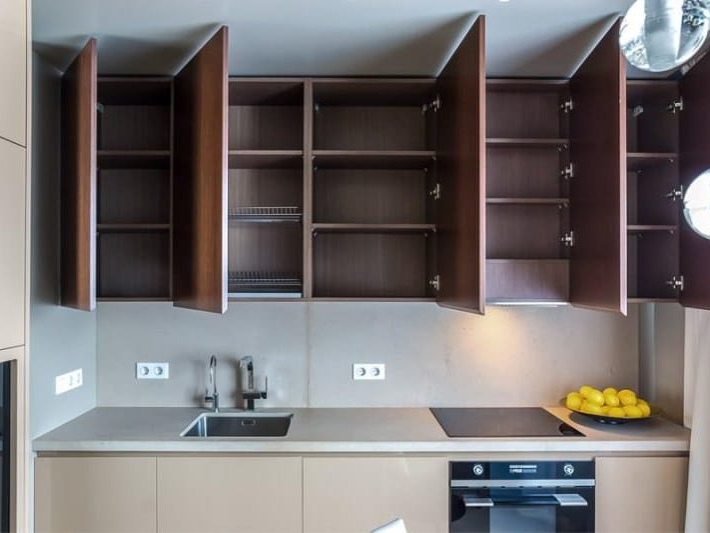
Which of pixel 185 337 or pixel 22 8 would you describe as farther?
pixel 185 337

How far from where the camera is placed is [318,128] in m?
2.50

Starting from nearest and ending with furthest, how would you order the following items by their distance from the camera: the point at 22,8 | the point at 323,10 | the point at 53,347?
the point at 22,8
the point at 323,10
the point at 53,347

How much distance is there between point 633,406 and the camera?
87.6 inches

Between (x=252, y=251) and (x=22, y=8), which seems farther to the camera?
(x=252, y=251)

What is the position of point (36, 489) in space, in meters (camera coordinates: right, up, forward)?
(-1.22, -0.86, 2.03)

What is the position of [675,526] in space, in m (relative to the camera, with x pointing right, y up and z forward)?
(1.25, -1.01, 2.02)

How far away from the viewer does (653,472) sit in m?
2.02

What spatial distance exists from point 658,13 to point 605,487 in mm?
1800

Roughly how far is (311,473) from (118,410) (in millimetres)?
1049

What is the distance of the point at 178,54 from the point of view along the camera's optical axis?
83.3 inches

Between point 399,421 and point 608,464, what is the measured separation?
0.84 metres

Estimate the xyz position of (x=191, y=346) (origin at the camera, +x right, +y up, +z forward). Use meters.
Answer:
(-0.80, -0.39, 2.56)

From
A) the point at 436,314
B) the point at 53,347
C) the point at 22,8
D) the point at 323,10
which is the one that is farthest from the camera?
the point at 436,314

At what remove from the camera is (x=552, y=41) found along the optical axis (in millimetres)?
1994

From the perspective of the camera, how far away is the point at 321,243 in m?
2.50

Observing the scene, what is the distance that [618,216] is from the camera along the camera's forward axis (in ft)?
5.90

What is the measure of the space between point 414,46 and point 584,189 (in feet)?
2.86

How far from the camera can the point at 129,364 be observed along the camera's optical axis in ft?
8.36

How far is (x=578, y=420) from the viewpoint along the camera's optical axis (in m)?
2.30

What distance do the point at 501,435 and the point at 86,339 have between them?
190 centimetres

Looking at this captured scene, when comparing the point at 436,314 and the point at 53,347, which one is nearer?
the point at 53,347

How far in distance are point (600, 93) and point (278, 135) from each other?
55.5 inches
